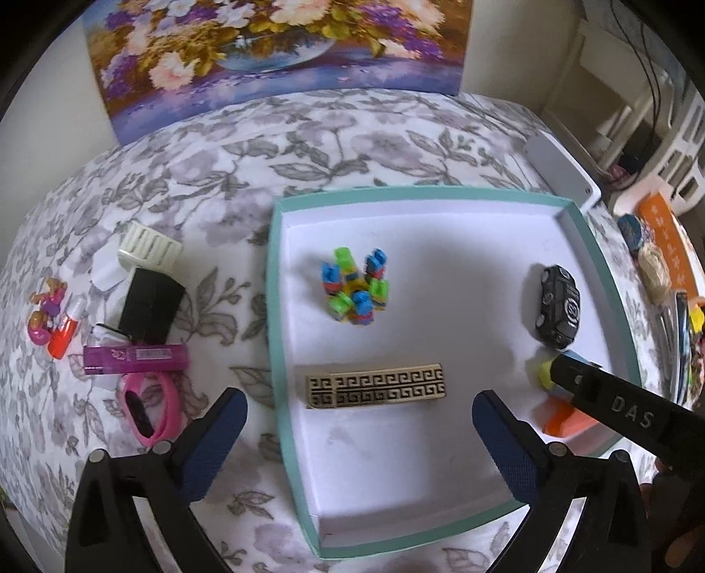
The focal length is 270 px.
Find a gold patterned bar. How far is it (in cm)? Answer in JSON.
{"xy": [375, 388], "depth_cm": 14.5}
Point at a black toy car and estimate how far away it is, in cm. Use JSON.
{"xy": [558, 310], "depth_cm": 15.7}
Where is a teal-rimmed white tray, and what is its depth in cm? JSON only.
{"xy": [276, 308], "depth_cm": 15.1}
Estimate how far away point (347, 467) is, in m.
0.143
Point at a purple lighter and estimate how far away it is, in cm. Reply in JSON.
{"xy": [135, 359], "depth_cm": 12.8}
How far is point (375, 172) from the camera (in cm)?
22.8
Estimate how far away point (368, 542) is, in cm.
11.5
